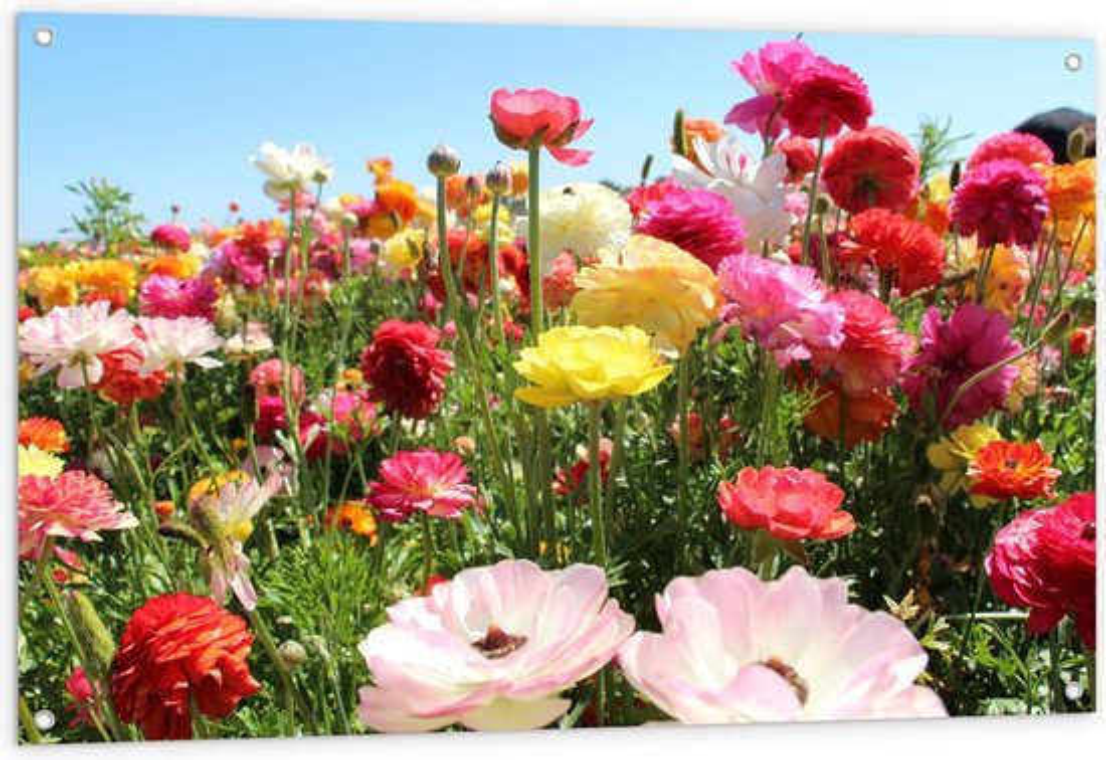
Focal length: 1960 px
The real-world width of the red flower located at column 1050, row 565 is close to 6.7 cm.
Judging by eye, the red flower located at column 1050, row 565 is 106.6 cm from the camera.
End to end, the yellow flower located at column 590, row 364 spans about 7.8 cm.
Of the yellow flower located at column 590, row 364 and the white flower located at column 743, row 187, the camera is closer to the yellow flower.
